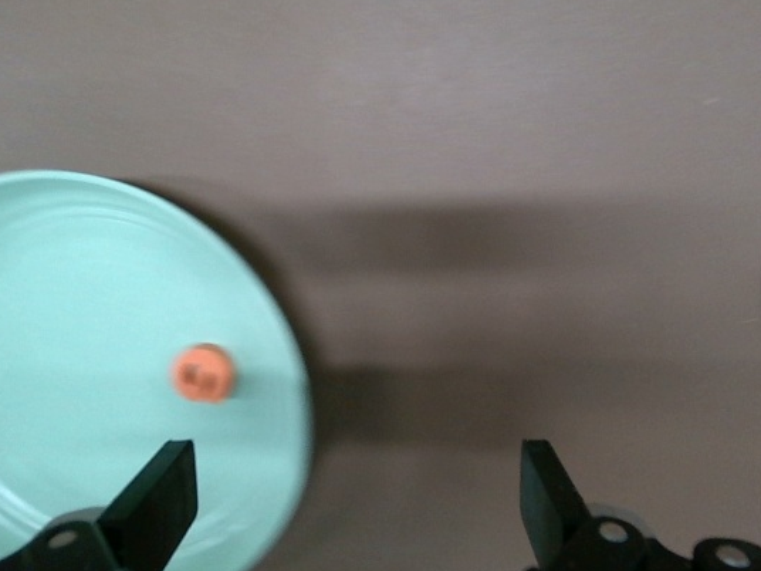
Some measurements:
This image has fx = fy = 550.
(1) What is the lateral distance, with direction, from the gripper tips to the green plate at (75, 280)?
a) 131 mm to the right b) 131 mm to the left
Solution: b)
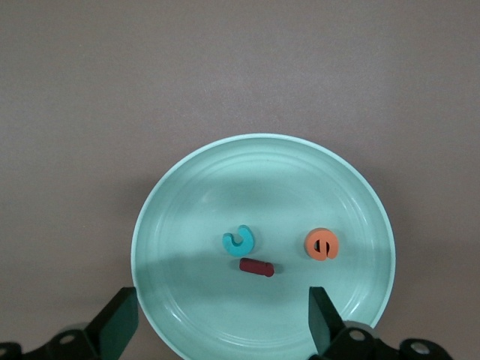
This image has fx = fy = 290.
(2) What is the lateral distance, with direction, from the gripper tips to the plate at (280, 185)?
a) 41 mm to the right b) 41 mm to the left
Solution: a)
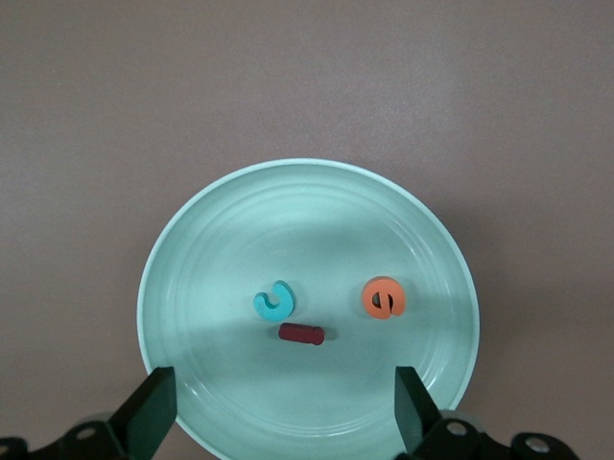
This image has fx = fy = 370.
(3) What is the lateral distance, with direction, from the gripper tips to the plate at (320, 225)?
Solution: 17 mm to the right
